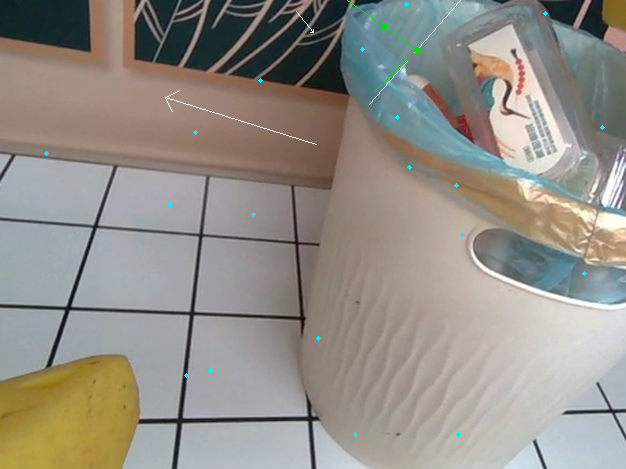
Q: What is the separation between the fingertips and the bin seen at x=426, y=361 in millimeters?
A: Something like 229 mm.
